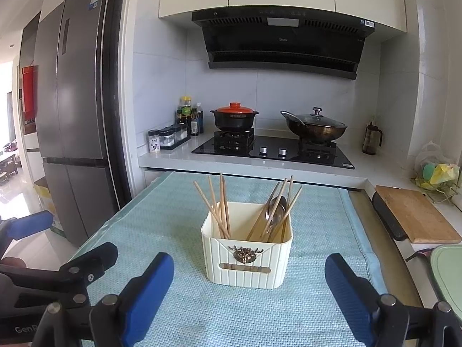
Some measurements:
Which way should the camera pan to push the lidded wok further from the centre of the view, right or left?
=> Left.
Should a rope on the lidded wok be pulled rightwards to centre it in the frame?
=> No.
